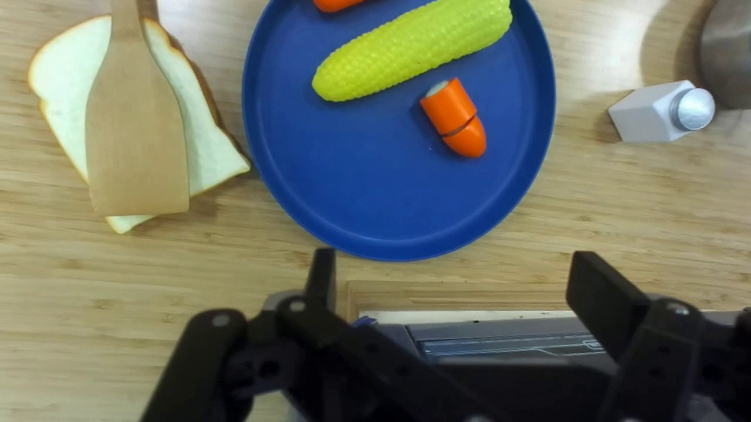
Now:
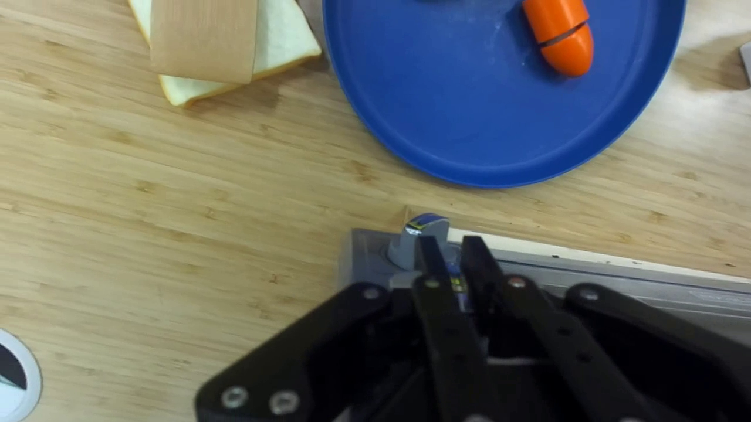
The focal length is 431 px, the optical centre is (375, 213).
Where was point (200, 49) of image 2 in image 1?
[138, 189]
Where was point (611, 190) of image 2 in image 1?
[522, 240]
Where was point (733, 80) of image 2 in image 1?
[608, 136]
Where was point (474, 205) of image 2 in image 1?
[407, 272]
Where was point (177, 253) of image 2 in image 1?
[142, 358]
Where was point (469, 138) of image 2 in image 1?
[394, 217]
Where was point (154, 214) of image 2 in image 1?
[114, 327]
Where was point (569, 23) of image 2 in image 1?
[463, 119]
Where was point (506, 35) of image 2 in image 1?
[412, 126]
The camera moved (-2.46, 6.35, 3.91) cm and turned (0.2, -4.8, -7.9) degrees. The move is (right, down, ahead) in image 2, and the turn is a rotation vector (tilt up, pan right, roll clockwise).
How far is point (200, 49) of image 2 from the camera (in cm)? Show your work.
Match in image 1: (138, 189)
Lens distortion: small
Corrected for the turn = (138, 189) rotated by (-0.2, 4.8, 7.9) degrees = (188, 163)
Shift in y = 163 - 49 = 114 px
Pixels from centre = 163 - 213 = -50 px
Depth = (focal length · move down - pixels from centre · move ahead) / shift = (431 · 6.35 - (-50) · 3.91) / 114 = (2736.85 - (-195.5)) / 114 = 2932.35 / 114 = 25.7 cm
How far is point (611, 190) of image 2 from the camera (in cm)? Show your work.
Match in image 1: (522, 240)
Lens distortion: small
Corrected for the turn = (522, 240) rotated by (-0.2, 4.8, 7.9) degrees = (558, 266)
Shift in y = 266 - 190 = 76 px
Pixels from centre = 266 - 213 = 53 px
Depth = (focal length · move down - pixels from centre · move ahead) / shift = (431 · 6.35 - 53 · 3.91) / 76 = (2736.85 - 207.23) / 76 = 2529.62 / 76 = 33.3 cm
